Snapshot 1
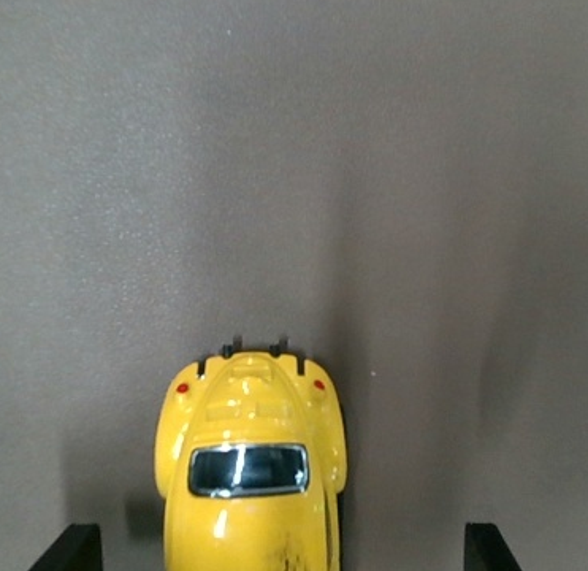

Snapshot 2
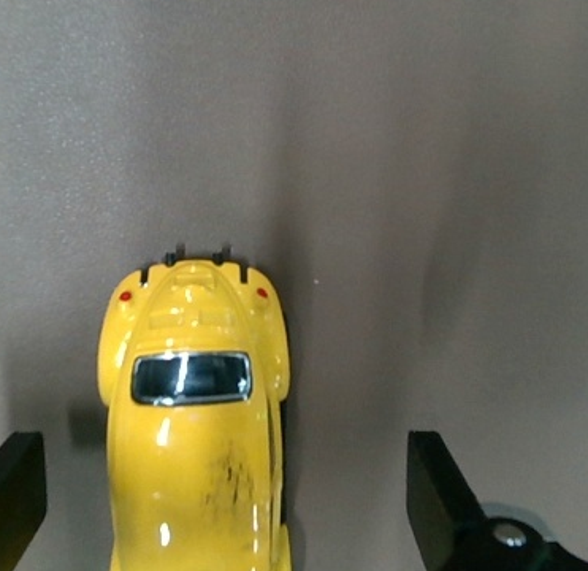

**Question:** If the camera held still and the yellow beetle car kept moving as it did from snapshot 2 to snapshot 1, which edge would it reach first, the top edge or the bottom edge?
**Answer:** the bottom edge

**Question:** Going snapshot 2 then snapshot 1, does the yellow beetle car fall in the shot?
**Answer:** yes

